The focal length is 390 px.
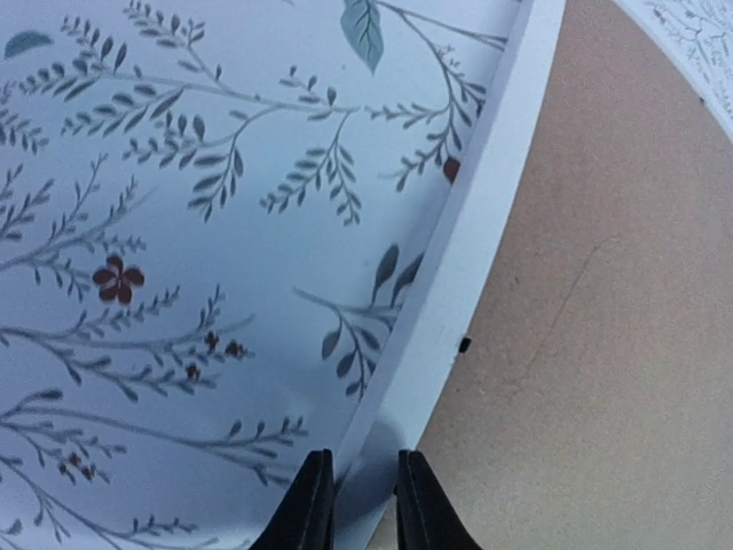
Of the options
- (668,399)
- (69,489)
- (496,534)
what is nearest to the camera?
(69,489)

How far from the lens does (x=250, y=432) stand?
0.101 m

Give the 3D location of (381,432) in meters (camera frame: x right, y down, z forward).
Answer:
(0.006, 0.048, 0.109)

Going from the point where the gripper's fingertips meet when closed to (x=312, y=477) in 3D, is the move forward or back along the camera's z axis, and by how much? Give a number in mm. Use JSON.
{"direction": "back", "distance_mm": 17}

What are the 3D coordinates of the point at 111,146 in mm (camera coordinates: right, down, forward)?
(-74, -36, 95)

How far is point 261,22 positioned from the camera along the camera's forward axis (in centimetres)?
10.9

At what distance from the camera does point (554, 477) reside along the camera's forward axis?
0.407 ft

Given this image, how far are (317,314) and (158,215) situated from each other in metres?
0.053

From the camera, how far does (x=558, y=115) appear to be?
137 millimetres

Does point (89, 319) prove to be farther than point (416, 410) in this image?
No

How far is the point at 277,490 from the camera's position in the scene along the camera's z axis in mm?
101

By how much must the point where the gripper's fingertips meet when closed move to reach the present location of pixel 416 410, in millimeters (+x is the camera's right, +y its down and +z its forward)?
(16, -9, 19)

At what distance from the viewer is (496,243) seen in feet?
0.408

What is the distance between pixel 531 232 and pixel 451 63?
68 millimetres

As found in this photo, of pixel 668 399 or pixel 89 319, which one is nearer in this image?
pixel 89 319

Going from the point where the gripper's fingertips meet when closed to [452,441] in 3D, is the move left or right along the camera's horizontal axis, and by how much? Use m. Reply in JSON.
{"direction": "right", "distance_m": 0.029}

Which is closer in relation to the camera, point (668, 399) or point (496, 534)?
point (496, 534)

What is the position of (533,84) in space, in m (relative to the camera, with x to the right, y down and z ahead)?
(0.069, -0.075, 0.135)

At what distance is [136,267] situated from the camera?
0.314 ft

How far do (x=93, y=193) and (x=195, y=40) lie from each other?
0.058 m

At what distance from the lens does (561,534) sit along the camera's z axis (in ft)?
0.407

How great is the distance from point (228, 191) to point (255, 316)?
3.6cm

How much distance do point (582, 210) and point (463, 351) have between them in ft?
0.244

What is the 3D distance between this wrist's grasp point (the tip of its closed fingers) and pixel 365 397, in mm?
22

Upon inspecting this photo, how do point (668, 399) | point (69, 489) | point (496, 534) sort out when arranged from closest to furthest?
point (69, 489), point (496, 534), point (668, 399)

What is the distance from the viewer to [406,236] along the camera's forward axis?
0.117m

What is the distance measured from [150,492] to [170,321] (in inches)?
2.08
